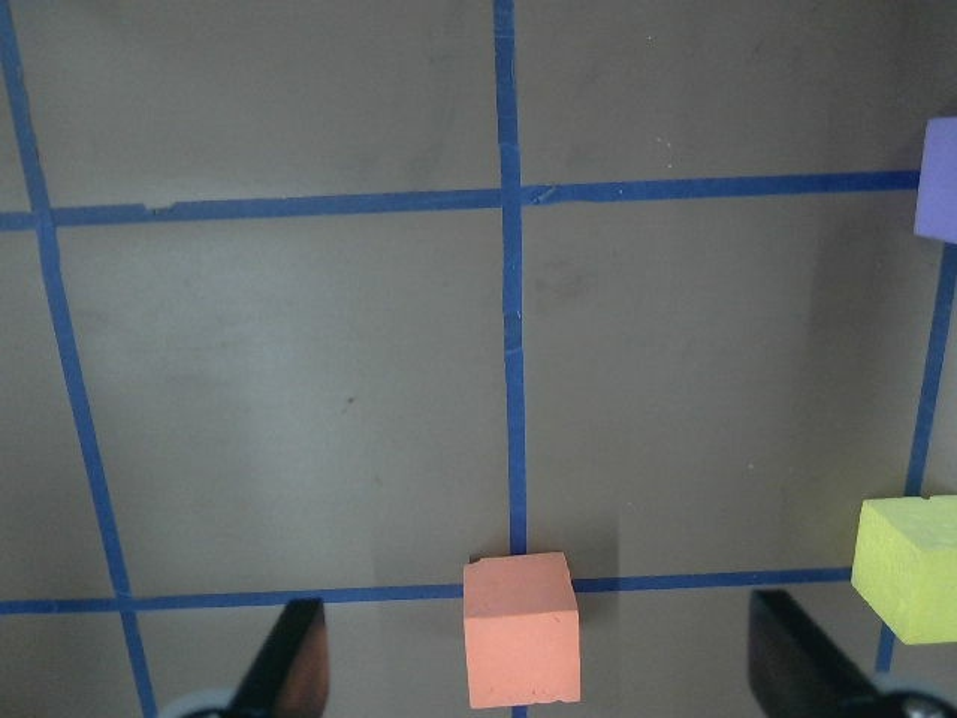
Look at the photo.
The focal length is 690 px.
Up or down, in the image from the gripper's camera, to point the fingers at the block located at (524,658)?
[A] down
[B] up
A

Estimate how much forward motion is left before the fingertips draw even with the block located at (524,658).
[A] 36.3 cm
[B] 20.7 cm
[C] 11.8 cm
B

